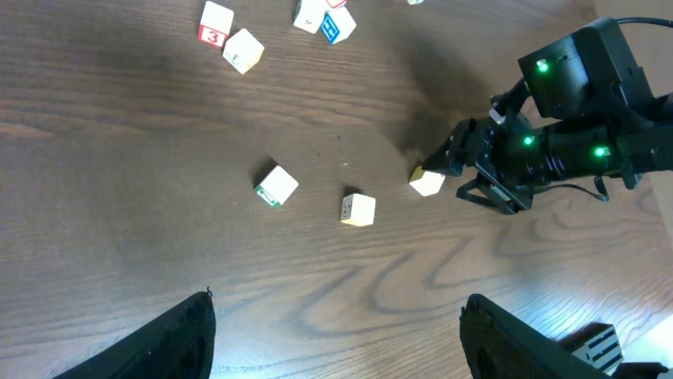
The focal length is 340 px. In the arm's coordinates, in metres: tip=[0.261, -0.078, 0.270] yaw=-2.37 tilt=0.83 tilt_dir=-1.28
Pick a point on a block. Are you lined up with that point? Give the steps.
Block: pixel (213, 37)
Spot straight below the gripper: (210, 287)
Error right in the picture ~ -0.026 m
Error up in the picture ~ 0.266 m
Picture right, in the arm's axes = (cos(yaw), sin(yaw)) = (cos(-2.37), sin(-2.37)) = (-0.717, -0.697)
Picture up, in the arm's axes = (-sin(yaw), cos(yaw)) = (0.697, -0.717)
Move = error right * picture right + error up * picture up = -0.026 * (-0.717, -0.697) + 0.266 * (0.697, -0.717) = (0.204, -0.173) m
New position = tip + move = (0.261, -0.078) + (0.204, -0.173) = (0.465, -0.251) m
Length of the move = sqrt(0.204**2 + (-0.173)**2) = 0.267 m
Lined up (within 0.02 m)? 0.267 >= 0.02, so no
